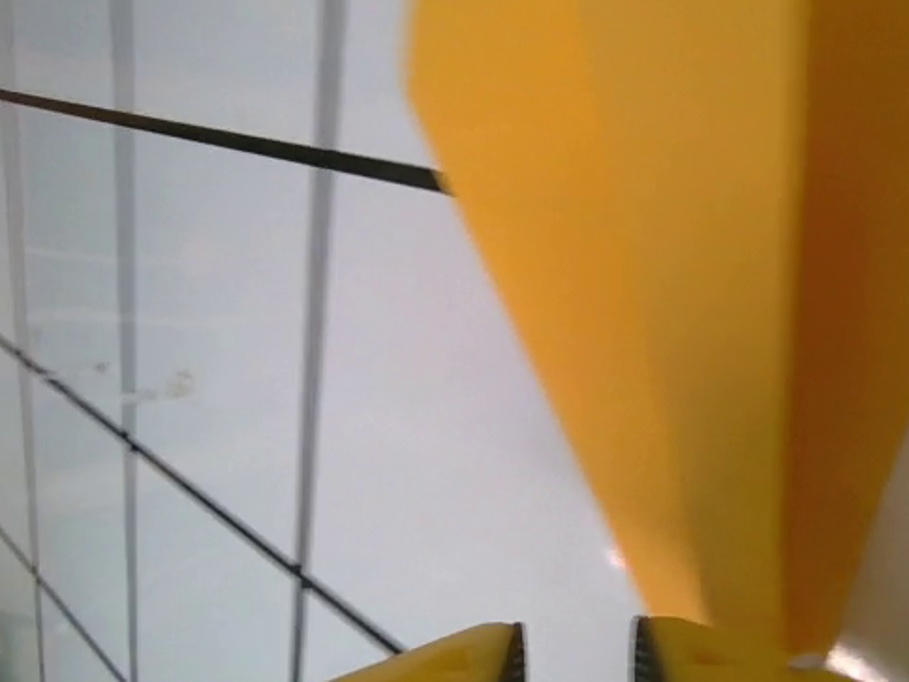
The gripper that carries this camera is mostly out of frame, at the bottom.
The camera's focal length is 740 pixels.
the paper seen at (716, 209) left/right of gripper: right
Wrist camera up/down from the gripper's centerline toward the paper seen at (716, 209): up
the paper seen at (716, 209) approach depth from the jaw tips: 0.030m
